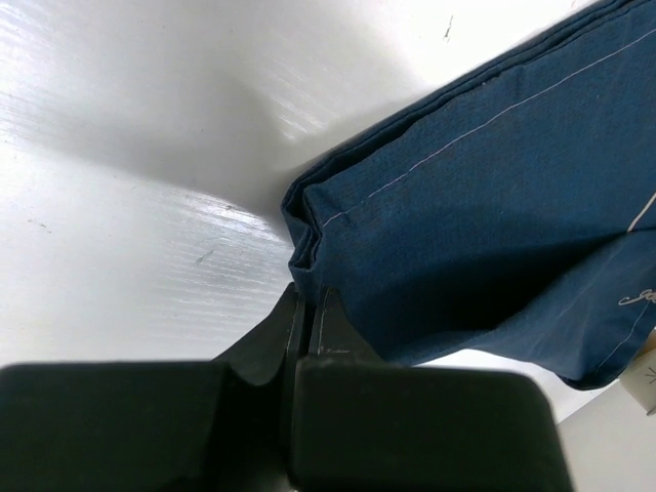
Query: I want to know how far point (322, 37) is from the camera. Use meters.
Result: 0.120 m.
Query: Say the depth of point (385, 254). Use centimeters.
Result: 19.0 cm.
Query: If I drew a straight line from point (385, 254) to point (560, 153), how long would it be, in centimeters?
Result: 10.1 cm.
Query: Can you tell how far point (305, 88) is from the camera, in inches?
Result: 5.1 in.
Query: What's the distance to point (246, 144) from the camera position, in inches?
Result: 5.2 in.
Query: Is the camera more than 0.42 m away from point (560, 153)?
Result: No.
